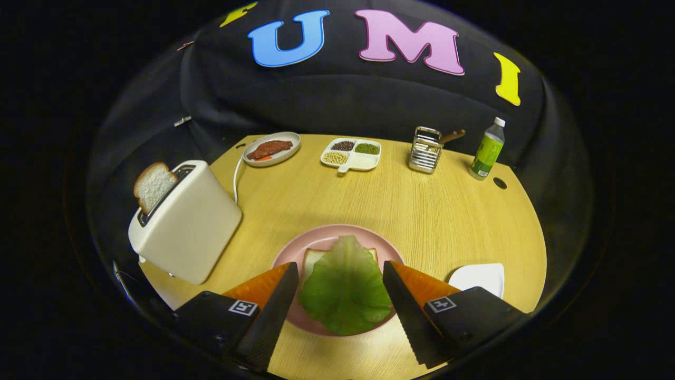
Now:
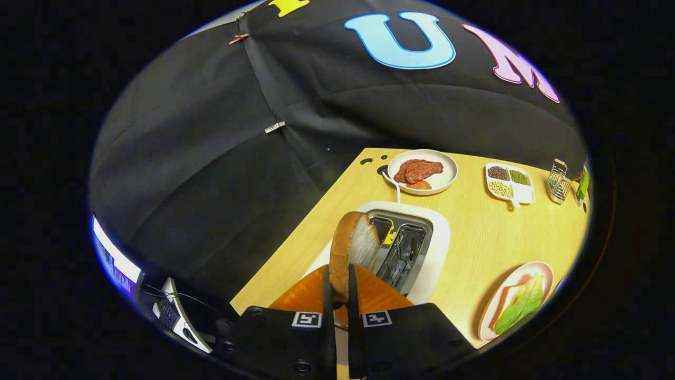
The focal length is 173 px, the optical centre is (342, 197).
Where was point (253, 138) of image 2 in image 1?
[164, 131]
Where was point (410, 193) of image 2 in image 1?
[251, 165]
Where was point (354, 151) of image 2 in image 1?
[238, 139]
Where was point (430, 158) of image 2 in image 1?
[284, 138]
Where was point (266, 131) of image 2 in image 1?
[174, 125]
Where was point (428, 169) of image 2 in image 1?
[276, 146]
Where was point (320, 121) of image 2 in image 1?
[216, 114]
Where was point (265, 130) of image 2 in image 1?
[174, 124]
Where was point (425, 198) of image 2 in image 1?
[262, 169]
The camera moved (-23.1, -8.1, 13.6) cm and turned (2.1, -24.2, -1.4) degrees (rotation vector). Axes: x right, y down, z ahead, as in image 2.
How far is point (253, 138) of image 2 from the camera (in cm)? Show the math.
In image 1: (164, 131)
Lens distortion: too large to triangulate
Depth by eye ≈ 63.6 cm
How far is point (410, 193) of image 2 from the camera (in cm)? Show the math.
In image 1: (251, 165)
Lens distortion: too large to triangulate
Depth by eye ≈ 44.9 cm
